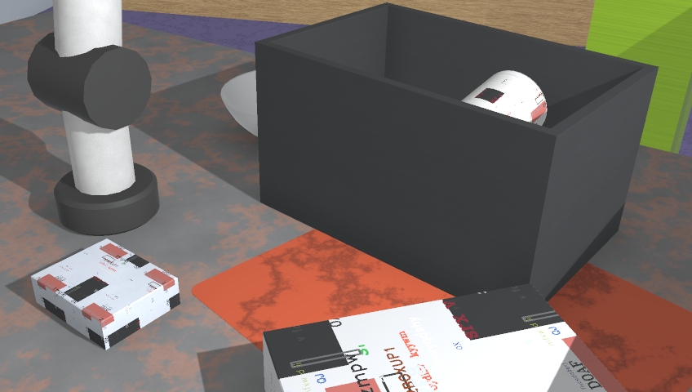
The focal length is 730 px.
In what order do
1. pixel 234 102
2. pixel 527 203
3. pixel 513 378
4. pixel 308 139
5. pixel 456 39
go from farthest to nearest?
pixel 234 102, pixel 456 39, pixel 308 139, pixel 527 203, pixel 513 378

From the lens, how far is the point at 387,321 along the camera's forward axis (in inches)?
19.97

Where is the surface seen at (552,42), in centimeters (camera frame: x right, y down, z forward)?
(19.5, -14.5, 69.2)

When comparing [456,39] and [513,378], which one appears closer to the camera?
[513,378]

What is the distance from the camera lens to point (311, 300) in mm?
612

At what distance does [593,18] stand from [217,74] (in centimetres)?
133.0

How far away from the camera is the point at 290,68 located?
25.66 inches

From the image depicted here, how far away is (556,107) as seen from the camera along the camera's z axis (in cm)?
70.7

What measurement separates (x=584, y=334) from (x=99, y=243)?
0.41 meters

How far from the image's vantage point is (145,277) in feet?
1.93

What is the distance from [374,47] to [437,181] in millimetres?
263

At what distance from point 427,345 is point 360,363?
4.9 centimetres

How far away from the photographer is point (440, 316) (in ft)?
1.69

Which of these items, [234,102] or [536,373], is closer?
[536,373]

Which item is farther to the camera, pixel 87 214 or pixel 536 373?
pixel 87 214

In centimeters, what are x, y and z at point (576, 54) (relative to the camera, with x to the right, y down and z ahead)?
(21.3, -13.1, 67.4)

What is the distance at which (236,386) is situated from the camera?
0.52m

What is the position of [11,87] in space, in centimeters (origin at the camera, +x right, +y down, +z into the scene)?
(-46.3, -15.0, 101.1)

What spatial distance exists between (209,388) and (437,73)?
16.69 inches

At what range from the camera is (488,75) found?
744mm

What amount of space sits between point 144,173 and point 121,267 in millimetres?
153

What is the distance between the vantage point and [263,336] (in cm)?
49.1

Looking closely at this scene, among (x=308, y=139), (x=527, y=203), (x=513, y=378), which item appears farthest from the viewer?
(x=308, y=139)
